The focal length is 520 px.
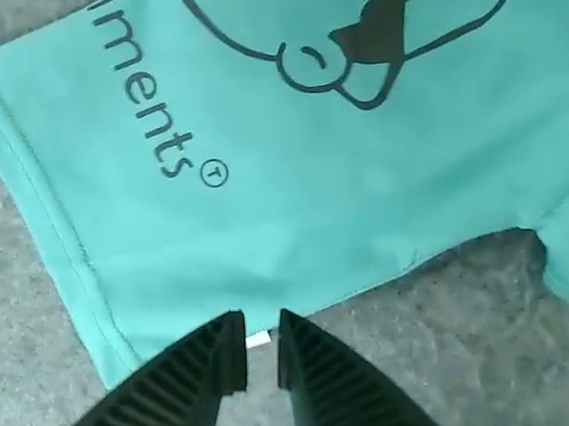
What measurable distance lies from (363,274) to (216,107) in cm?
9.3

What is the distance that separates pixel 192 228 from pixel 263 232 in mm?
30

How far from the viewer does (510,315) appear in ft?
0.73

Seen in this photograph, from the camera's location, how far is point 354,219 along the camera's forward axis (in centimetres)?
21.9

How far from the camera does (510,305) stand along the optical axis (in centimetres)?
22.3

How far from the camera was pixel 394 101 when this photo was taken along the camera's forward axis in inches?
8.28

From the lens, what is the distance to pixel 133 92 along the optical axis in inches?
8.39

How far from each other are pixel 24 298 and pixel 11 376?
0.04 meters

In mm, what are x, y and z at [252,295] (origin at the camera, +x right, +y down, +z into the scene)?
(-14, 36, 226)

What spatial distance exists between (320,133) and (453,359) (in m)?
0.11

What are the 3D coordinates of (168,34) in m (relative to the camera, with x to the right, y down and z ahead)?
(-0.046, -0.070, 0.209)

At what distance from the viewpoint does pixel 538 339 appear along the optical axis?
225mm

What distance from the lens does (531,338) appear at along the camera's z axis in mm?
225

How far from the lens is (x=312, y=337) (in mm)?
122

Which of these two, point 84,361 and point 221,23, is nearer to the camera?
point 221,23
